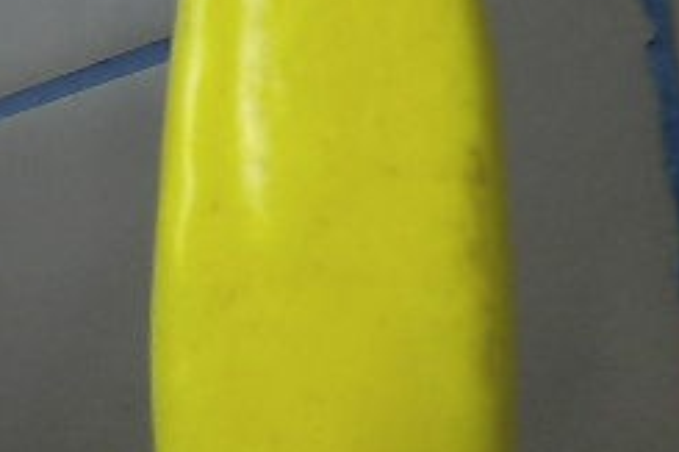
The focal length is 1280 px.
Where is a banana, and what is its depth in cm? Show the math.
Pixel: (333, 331)
Endpoints: (156, 250), (508, 250)
Size in pixels = 508 - 156 = 352 px
Physical size ≈ 3.7 cm
Depth = focal length × physical size / size in pixels = 1280 × 3.7 / 352 = 13.5 cm
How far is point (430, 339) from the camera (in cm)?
12.3
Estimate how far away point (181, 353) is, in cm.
13.3
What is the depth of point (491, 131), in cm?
13.5
